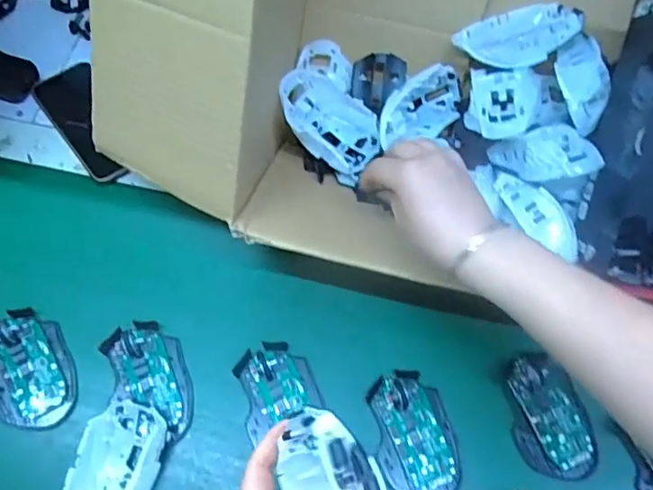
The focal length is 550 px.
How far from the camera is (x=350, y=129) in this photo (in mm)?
568

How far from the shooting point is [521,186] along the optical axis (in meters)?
0.481

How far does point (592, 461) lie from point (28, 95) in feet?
2.354

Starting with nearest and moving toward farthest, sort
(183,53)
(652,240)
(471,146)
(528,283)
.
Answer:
(528,283)
(183,53)
(652,240)
(471,146)

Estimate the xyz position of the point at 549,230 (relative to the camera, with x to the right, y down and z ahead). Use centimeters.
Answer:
(18.8, -1.3, 46.4)

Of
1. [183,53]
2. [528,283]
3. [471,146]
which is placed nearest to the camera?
[528,283]

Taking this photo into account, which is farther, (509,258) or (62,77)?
(62,77)

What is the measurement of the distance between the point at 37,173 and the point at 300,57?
31.7cm

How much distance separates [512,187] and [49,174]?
0.487m

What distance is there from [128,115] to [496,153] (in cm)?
34.2

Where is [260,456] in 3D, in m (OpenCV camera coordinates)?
(-0.043, 0.137, 0.357)

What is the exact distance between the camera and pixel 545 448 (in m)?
0.507

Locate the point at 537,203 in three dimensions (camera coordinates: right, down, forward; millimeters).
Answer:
(181, -36, 473)

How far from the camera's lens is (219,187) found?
1.469ft

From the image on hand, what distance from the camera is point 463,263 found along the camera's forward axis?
1.237 feet

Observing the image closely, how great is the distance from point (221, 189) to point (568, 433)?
386 millimetres

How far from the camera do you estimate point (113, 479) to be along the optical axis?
47.6cm

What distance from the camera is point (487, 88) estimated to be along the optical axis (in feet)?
1.687

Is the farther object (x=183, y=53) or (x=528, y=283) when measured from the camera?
(x=183, y=53)

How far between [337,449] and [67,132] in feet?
1.643

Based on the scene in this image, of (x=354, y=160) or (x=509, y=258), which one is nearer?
(x=509, y=258)

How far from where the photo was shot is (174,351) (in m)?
0.534

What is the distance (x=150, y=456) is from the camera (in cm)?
47.6
